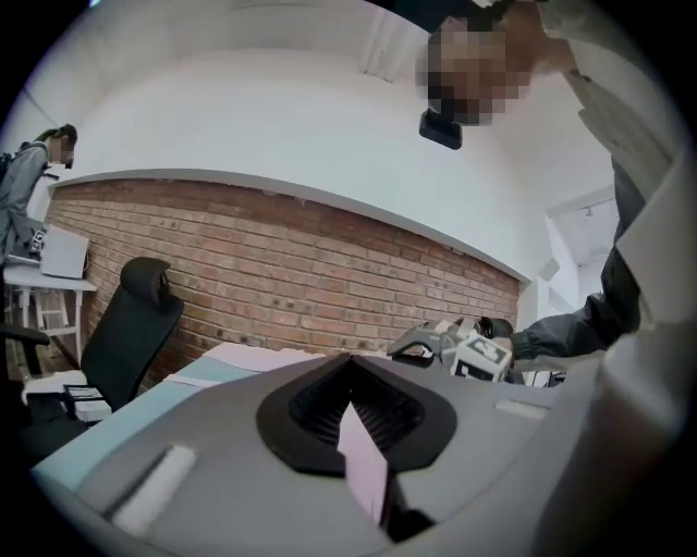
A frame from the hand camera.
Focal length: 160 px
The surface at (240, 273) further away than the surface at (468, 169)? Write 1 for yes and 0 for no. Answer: 0
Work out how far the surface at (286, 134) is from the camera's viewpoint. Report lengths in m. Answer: Approx. 0.568 meters.
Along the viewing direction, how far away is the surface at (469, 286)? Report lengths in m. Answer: Approx. 0.919 meters.
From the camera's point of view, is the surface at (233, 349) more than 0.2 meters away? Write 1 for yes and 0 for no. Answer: 1
